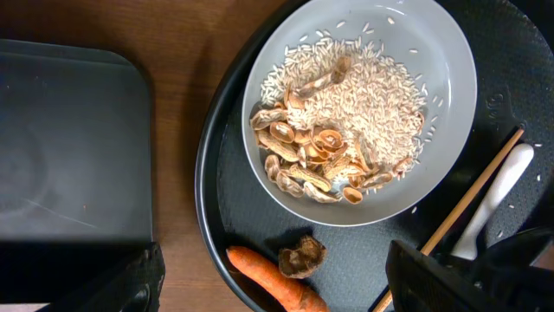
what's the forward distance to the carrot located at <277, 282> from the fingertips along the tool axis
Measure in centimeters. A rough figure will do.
approx. 10 centimeters
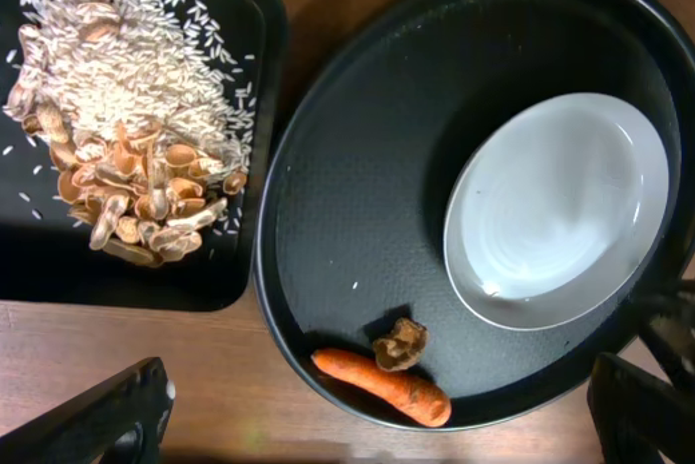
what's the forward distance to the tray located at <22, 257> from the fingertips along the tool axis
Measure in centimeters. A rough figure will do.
approx. 15 centimeters
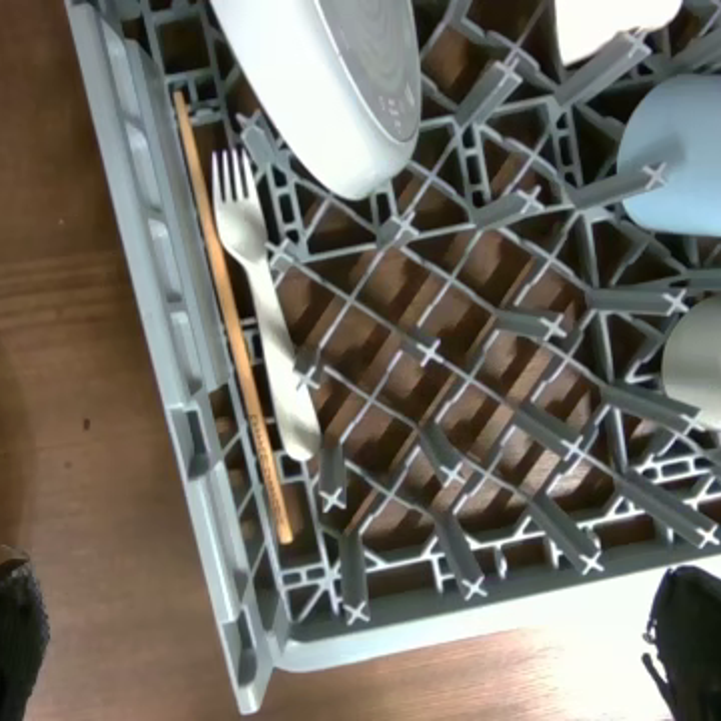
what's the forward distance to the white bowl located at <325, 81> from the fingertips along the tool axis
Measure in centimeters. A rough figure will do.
approx. 13 centimeters
